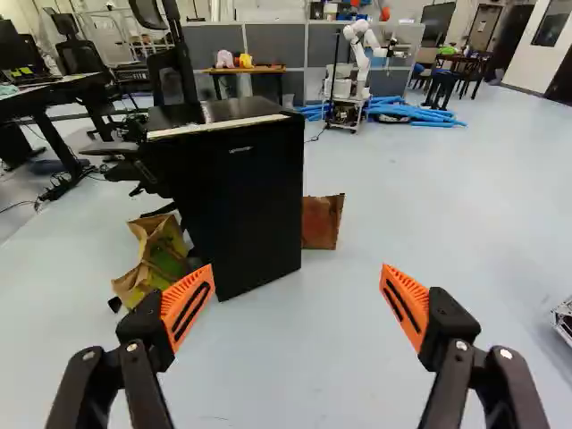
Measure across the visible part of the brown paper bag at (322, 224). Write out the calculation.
Physical size ~ 31.9 cm
Edge pixels: (321, 249), (324, 197)
Size in the image = sqrt((324 - 321)**2 + (249 - 197)**2) = 52 px
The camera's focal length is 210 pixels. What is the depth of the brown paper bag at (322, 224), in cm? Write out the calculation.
Depth = focal length * physical size / size in the image = 210 * 31.9 / 52 = 128.8 cm
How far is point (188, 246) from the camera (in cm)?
133.2
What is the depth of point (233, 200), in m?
0.74
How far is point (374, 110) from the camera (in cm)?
317.0
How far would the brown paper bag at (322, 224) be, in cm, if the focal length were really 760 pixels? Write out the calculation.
Depth = focal length * physical size / size in the image = 760 * 31.9 / 52 = 466.2 cm
